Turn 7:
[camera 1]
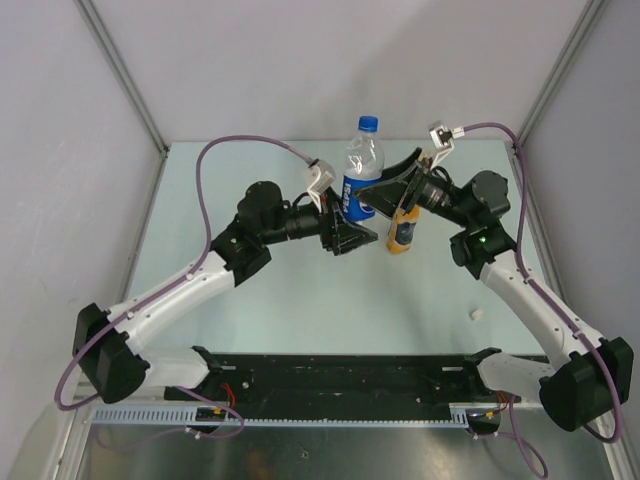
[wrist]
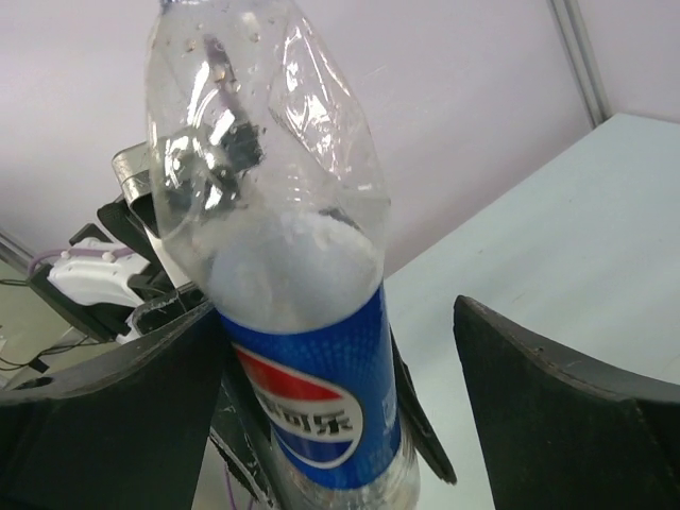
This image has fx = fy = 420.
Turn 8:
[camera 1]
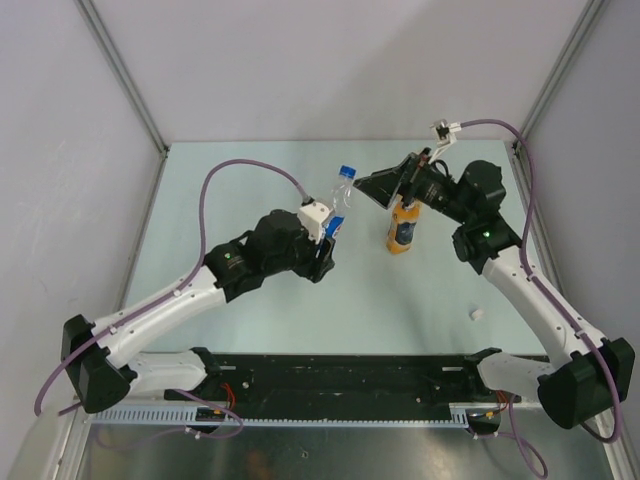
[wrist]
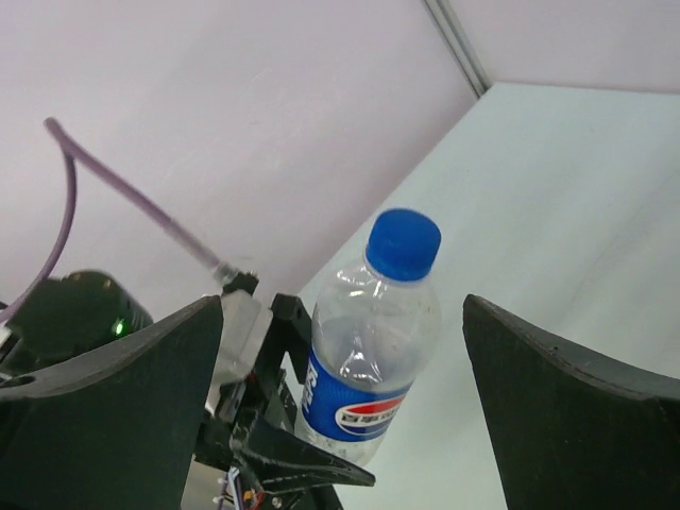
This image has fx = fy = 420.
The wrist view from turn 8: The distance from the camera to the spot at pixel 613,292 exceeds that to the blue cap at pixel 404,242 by two hundred ninety-one millimetres.
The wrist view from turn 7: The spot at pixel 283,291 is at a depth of ninety-seven millimetres.
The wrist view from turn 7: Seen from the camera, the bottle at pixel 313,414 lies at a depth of one hundred nineteen millimetres.
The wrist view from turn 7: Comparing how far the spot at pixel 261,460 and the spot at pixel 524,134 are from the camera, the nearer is the spot at pixel 261,460.
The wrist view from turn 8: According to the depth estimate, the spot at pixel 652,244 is four hundred sixty-four millimetres from the camera.
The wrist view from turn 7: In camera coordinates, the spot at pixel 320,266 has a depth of ninety-four millimetres.
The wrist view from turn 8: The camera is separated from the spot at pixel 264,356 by two hundred eighty-two millimetres.
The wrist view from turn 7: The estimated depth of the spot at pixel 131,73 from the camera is six hundred fifty-six millimetres.
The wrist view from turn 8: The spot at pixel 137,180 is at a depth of seven hundred eleven millimetres.
